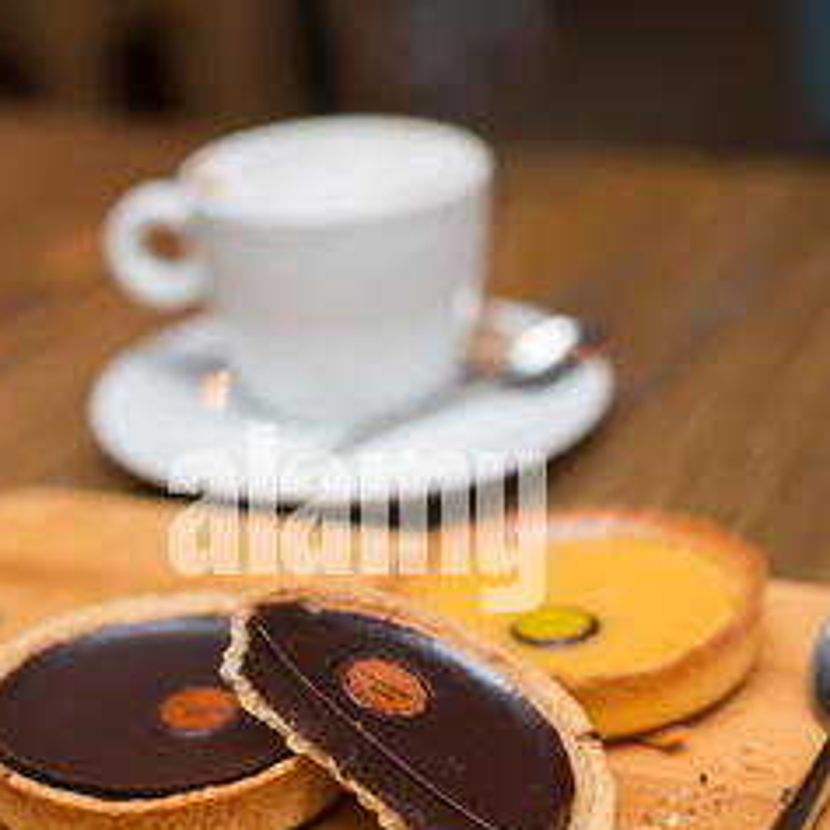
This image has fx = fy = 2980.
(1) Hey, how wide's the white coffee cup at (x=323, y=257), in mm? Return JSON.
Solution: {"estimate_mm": 84}
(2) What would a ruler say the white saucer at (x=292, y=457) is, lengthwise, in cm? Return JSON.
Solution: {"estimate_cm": 13.8}
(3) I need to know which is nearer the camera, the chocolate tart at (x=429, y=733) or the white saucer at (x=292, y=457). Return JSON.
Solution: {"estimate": "chocolate tart"}
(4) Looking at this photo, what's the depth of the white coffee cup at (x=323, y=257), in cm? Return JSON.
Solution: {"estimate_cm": 80.6}
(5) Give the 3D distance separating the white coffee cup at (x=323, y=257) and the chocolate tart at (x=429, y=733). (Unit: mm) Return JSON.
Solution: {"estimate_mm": 208}
